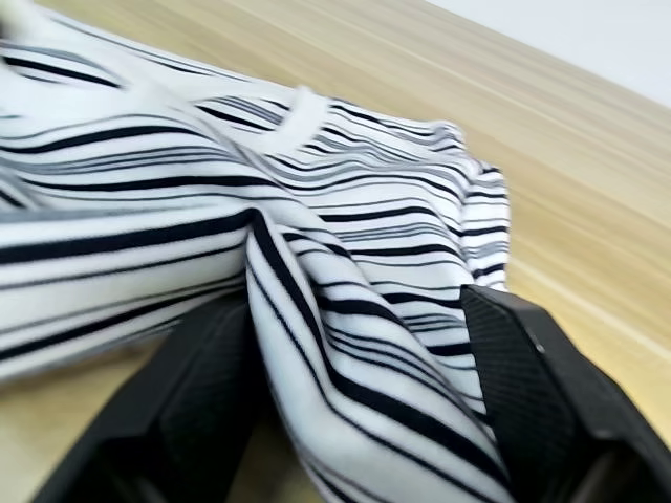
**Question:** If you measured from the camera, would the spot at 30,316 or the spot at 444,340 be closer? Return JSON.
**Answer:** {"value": "spot at 30,316"}

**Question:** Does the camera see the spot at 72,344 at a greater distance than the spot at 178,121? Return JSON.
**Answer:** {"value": false}

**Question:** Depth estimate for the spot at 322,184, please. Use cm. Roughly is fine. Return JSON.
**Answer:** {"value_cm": 14}

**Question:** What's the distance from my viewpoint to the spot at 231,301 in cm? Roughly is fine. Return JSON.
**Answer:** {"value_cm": 7}

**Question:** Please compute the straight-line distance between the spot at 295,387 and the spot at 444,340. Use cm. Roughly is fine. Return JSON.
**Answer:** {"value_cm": 5}

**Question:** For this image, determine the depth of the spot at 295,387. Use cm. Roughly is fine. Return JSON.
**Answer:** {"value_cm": 7}

